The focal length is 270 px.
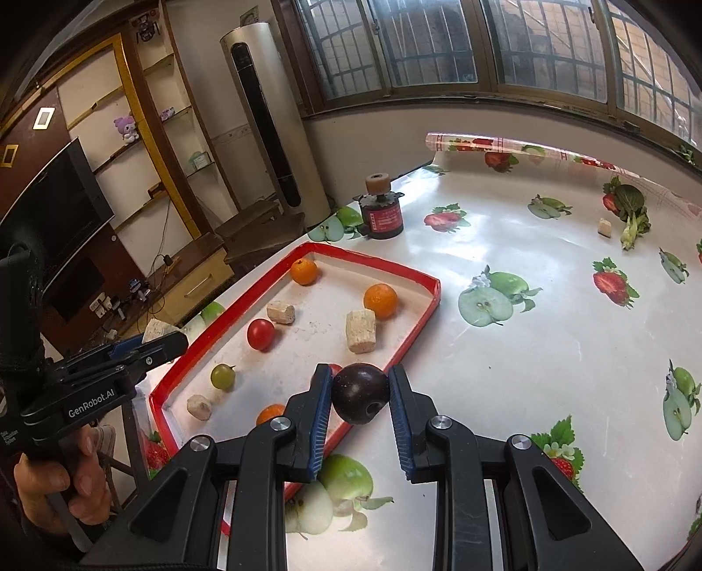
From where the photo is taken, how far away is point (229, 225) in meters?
1.428

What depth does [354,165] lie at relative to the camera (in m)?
1.782

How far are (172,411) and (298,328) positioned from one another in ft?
0.620

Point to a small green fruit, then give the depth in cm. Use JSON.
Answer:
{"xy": [223, 376], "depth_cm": 24.4}

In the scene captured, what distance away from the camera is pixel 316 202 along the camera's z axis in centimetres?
199.6

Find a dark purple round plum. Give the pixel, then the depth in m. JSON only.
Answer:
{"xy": [361, 393], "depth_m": 0.111}

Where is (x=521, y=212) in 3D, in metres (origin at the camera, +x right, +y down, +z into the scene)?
(0.264, -0.145, 0.361)

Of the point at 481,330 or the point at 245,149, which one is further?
the point at 245,149

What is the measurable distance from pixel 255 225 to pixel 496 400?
4.845ft

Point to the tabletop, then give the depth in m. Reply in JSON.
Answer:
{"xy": [549, 352], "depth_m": 0.200}

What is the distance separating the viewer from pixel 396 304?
0.875 ft

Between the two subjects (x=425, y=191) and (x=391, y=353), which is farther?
(x=425, y=191)

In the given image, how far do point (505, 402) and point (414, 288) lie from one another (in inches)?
5.91

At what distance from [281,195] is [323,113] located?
2.303ft

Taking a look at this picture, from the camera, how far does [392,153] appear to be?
4.892 ft

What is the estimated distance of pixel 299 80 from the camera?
1456 mm

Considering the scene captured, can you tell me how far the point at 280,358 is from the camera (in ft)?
0.883

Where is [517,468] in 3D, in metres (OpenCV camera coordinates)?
(0.043, 0.045, 0.054)

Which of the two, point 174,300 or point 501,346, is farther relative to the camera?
point 174,300

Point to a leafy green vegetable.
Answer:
(632, 211)

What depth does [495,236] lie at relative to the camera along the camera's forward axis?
1.090ft
